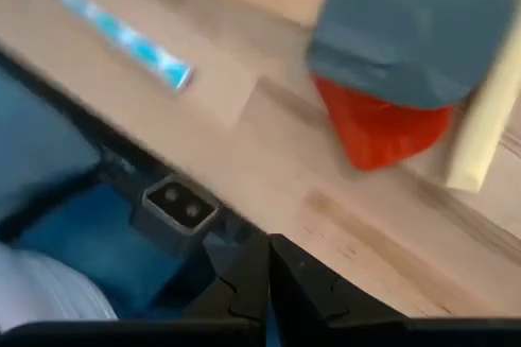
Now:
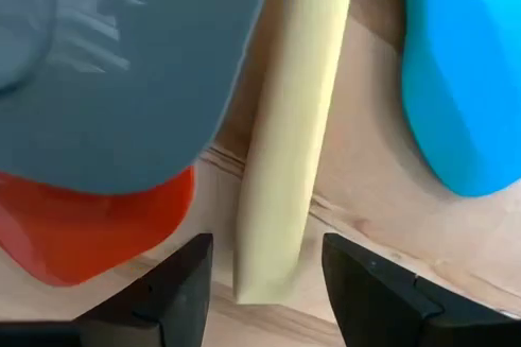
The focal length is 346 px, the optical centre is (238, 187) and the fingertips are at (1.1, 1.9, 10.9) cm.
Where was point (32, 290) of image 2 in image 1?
[343, 180]
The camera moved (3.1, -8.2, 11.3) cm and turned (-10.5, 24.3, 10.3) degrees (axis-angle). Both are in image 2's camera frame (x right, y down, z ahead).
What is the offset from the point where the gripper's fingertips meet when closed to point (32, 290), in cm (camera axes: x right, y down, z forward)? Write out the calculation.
Same point in image 1: (343, 180)
Lens distortion: small
Corrected for the turn = (343, 180) rotated by (10.5, -24.3, -10.3) degrees = (185, 111)
Disparity in y = 111 - 290 = -179 px
Pixels from centre = 111 - 187 = -76 px
Depth = (focal length × move down - pixels from centre × move ahead) / disparity = (346 × (-8.2) - (-76) × 11.3) / (-179) = (-2837.2 - (-858.8)) / (-179) = -1978.4 / (-179) = 11.1 cm
Right of the camera = (x - centre x) × depth / focal length = (32 - 238) × 11.1 / 346 = -6.6 cm
Down from the camera = (y - centre y) × depth / focal length = (290 - 187) × 11.1 / 346 = 3.3 cm
From the fingertips = (right, down, depth) - fingertips = (-6.6, 3.3, 11.1) - (1.1, 1.9, 10.9) = (-7.7, 1.4, 0.2) cm
Between the fingers? no
